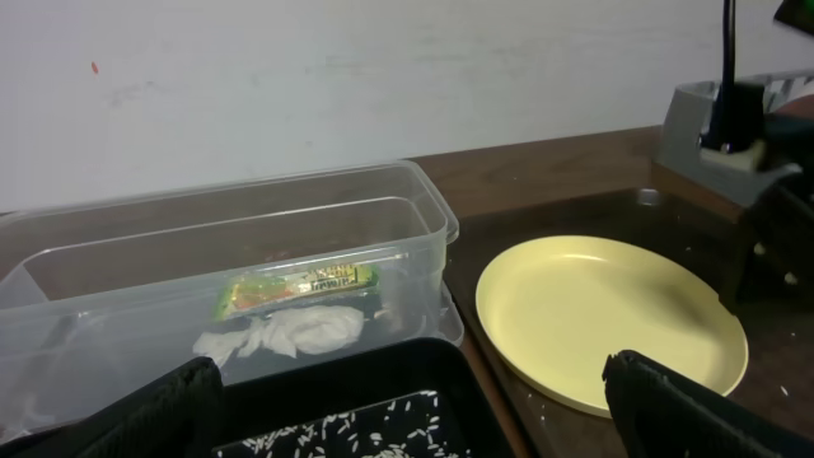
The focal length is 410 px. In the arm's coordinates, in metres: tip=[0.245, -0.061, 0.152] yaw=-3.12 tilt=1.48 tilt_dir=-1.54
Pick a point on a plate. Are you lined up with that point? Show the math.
Plate: pixel (583, 298)
Spot straight below the gripper: below the image
Error right in the image ≈ 0.141 m
Error up in the image ≈ 0.200 m
Image right, in the arm's axes = (cos(yaw), sin(yaw)) = (cos(-3.12), sin(-3.12)) = (-1.000, -0.022)
Image up, in the arm's axes = (-sin(yaw), cos(yaw)) = (0.022, -1.000)
Move = error right * image right + error up * image up = 0.141 * (-1.000, -0.022) + 0.200 * (0.022, -1.000) = (-0.137, -0.203) m
Target = tip + move = (0.245, -0.061) + (-0.137, -0.203) = (0.108, -0.264) m
Distance to move = sqrt((-0.137)^2 + (-0.203)^2) = 0.245 m
Lined up (within 0.02 m)? 0.245 >= 0.02, so no
